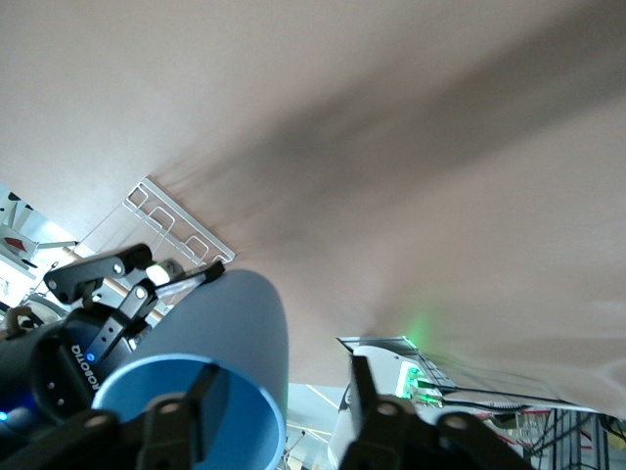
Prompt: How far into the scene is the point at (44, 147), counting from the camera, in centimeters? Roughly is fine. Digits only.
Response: 74

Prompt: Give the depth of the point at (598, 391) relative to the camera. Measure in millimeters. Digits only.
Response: 622

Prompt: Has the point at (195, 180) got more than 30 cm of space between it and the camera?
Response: Yes

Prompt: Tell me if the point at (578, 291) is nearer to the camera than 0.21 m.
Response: No

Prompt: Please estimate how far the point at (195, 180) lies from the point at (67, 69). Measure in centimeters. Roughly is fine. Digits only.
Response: 24

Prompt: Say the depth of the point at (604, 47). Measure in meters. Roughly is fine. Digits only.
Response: 0.29

